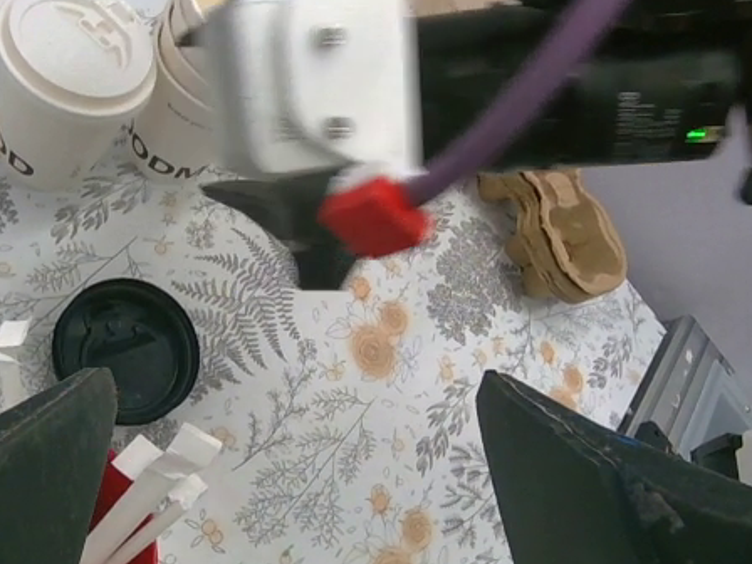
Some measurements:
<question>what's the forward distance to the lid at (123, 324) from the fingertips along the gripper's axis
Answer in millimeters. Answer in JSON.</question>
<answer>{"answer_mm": 178}</answer>
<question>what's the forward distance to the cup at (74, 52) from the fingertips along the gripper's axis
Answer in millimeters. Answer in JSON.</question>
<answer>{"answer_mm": 252}</answer>
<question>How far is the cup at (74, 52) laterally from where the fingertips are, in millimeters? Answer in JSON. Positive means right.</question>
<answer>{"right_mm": -125}</answer>
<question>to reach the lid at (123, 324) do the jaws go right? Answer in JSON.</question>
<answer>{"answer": false}</answer>
